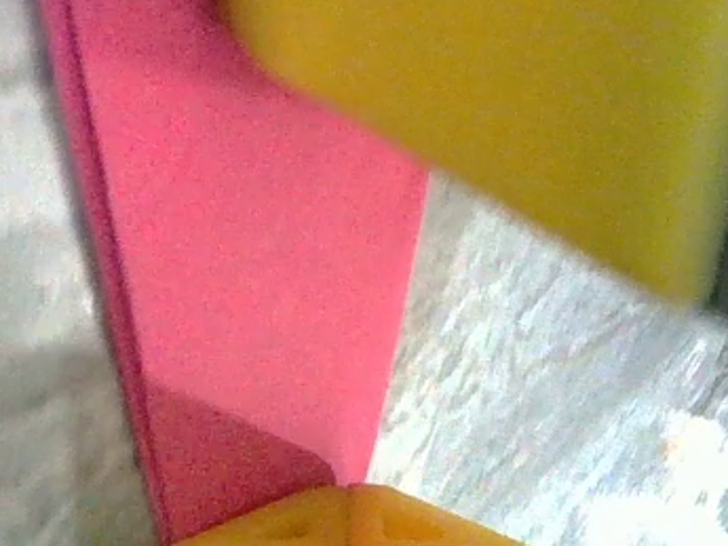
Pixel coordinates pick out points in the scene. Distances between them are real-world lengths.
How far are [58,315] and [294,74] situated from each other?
2.6cm

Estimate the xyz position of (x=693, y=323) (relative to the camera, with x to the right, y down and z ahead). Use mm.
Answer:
(64, 10, 165)

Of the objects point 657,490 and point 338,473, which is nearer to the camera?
point 338,473

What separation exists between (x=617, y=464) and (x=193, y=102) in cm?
12.0

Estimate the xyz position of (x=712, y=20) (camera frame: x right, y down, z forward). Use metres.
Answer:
(0.017, -0.012, 0.040)

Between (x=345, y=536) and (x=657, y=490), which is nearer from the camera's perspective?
(x=345, y=536)

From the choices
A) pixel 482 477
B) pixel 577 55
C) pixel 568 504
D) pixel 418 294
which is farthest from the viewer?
pixel 568 504

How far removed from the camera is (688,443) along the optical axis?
184 mm

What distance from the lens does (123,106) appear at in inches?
2.40

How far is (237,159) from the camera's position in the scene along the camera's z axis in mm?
70

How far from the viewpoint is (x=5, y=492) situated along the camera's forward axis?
2.54 inches

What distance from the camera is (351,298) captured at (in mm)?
85

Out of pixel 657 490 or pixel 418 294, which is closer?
pixel 418 294

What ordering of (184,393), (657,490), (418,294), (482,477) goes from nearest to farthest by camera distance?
(184,393) → (418,294) → (482,477) → (657,490)

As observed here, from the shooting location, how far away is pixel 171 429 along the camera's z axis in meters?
0.07

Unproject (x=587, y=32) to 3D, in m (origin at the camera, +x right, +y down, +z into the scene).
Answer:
(0.012, -0.013, 0.044)

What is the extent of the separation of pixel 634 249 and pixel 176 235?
37 millimetres

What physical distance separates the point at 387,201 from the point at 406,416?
0.03m

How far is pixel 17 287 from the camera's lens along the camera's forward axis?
60mm

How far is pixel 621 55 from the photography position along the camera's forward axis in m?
0.04

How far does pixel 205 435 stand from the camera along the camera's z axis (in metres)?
0.08
